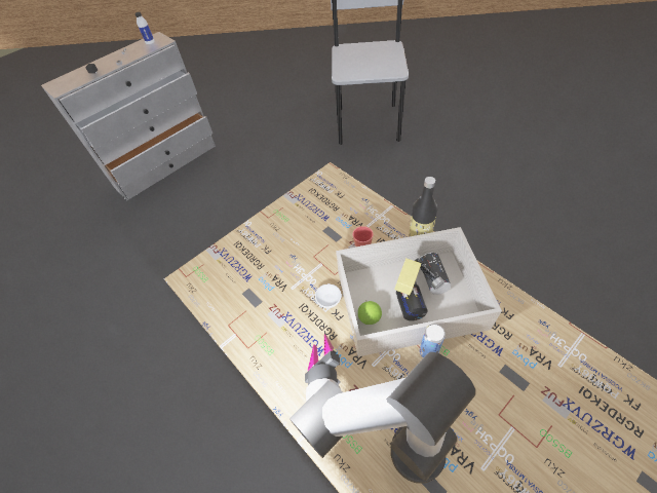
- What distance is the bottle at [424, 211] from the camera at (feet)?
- That's 4 ft.
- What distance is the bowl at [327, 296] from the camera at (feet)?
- That's 4 ft.
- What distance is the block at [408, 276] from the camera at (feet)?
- That's 4 ft.
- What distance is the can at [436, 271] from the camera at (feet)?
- That's 4 ft.
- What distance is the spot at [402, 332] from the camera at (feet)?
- That's 4 ft.
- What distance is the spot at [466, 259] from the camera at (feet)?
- That's 4 ft.
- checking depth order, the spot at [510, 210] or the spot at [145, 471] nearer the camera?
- The spot at [145, 471] is in front.
